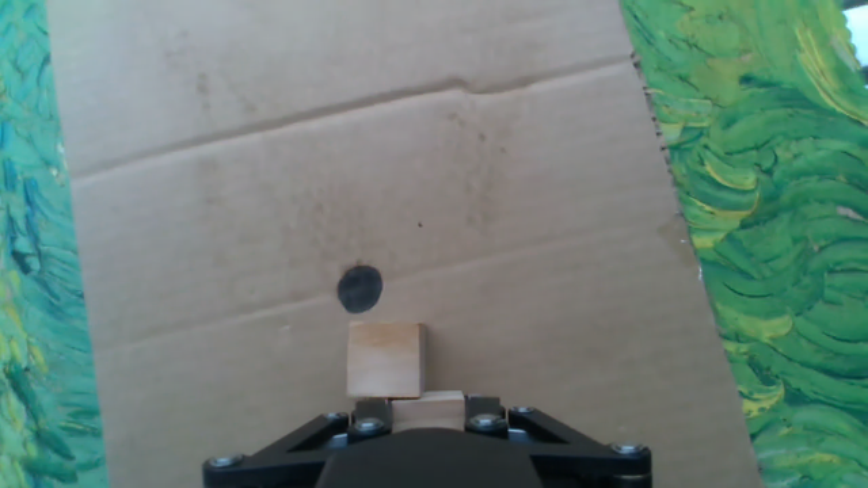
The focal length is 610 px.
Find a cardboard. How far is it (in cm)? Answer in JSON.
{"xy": [431, 151], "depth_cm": 29.7}
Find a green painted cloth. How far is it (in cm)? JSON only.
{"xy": [757, 92], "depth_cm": 29.9}
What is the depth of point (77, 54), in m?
0.32
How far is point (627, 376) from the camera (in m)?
0.28
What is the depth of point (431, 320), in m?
0.28
